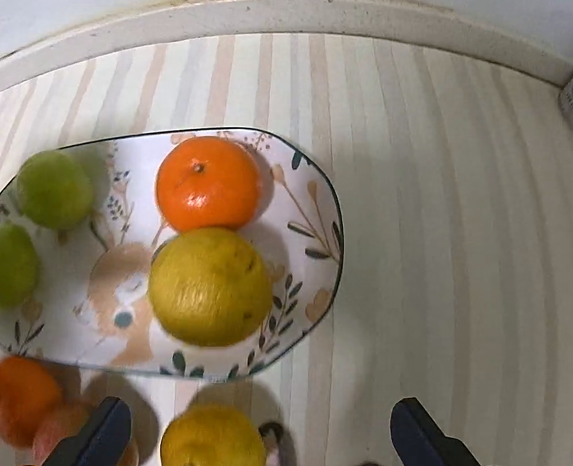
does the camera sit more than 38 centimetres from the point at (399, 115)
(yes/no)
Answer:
no
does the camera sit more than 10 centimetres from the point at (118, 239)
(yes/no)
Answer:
yes
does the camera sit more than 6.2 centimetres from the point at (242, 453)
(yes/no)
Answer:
yes
